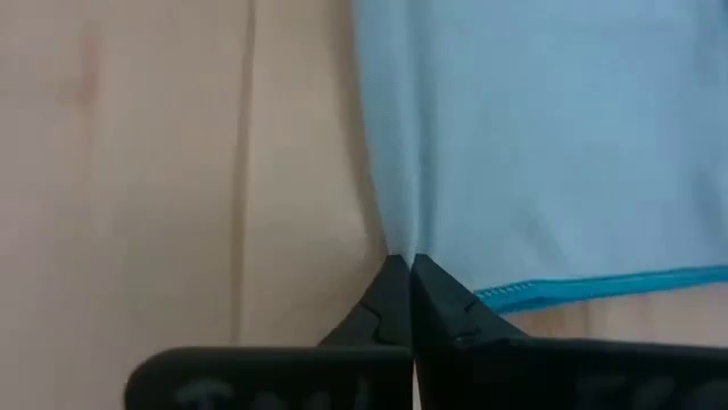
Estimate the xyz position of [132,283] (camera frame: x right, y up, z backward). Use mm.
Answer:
(-64, -21, -100)

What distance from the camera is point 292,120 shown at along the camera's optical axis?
0.12 meters

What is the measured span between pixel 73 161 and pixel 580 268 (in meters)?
0.16

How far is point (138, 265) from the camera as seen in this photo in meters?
0.10

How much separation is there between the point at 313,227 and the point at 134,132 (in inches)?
2.28

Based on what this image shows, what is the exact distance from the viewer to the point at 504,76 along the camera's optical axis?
13.2 centimetres

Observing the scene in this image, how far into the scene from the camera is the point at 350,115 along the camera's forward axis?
0.12m

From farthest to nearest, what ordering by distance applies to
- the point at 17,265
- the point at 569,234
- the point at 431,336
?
the point at 569,234 > the point at 17,265 > the point at 431,336

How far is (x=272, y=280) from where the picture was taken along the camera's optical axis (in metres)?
0.11

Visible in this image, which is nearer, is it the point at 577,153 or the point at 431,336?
the point at 431,336

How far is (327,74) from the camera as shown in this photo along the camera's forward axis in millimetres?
119

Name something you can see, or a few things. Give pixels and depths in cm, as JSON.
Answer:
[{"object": "teal hem", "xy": [592, 289], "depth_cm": 13.0}]

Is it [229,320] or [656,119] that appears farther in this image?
[656,119]

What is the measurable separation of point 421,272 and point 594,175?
0.09 m

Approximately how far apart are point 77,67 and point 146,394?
0.11 meters

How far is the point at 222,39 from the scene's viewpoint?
11.3 cm

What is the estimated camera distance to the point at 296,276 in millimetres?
110

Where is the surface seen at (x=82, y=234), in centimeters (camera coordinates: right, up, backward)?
(-7.7, -0.7, -9.9)
